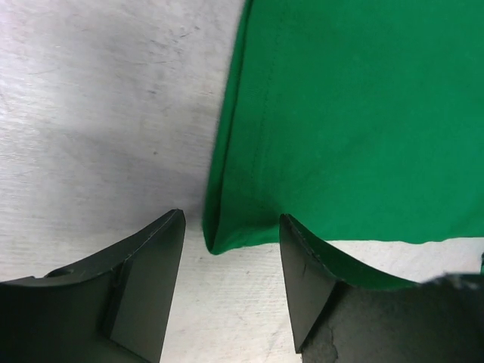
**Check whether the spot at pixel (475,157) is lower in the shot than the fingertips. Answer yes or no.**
No.

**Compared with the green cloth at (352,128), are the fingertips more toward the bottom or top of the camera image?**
Bottom.

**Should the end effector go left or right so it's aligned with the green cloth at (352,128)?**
right

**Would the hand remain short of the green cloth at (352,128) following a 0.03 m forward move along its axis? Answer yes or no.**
Yes.

